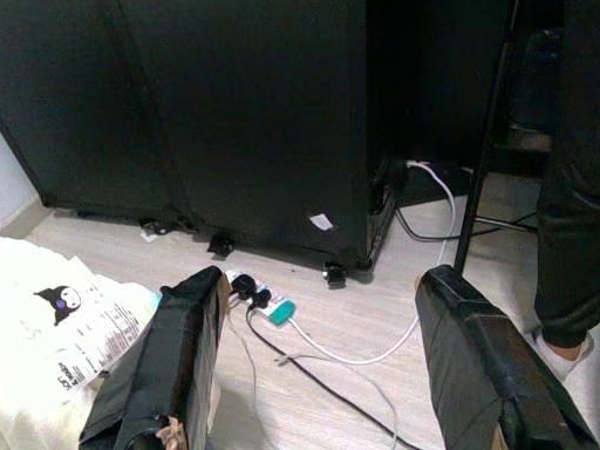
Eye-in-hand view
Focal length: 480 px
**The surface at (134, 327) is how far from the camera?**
around 40.0 cm

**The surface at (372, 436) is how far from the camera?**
around 78.5 cm

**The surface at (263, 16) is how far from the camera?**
around 66.1 cm

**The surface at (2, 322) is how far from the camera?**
around 33.8 cm

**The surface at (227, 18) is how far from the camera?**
around 68.3 cm

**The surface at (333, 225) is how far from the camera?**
around 89.5 cm

